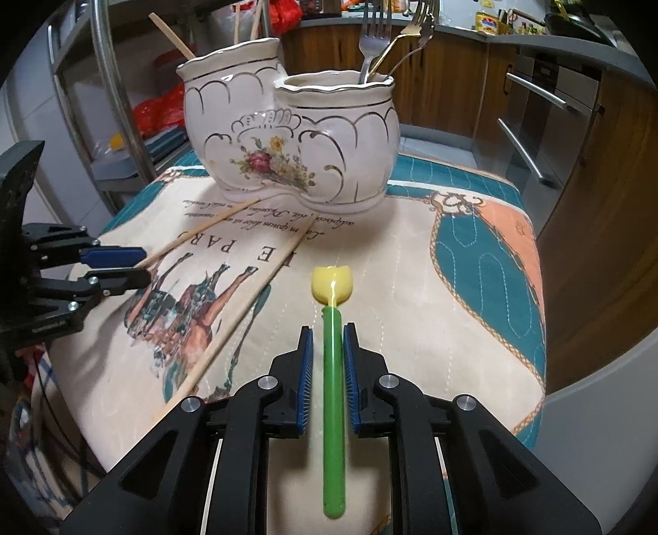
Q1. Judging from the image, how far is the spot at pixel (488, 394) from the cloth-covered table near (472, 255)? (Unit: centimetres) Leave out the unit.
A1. 9

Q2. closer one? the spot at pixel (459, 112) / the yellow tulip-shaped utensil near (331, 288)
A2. yellow tulip-shaped utensil near (331, 288)

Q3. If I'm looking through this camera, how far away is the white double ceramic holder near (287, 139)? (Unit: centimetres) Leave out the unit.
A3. 14

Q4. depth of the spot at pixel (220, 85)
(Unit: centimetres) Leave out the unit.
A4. 12

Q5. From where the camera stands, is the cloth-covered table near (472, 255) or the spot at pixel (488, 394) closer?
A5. spot at pixel (488, 394)

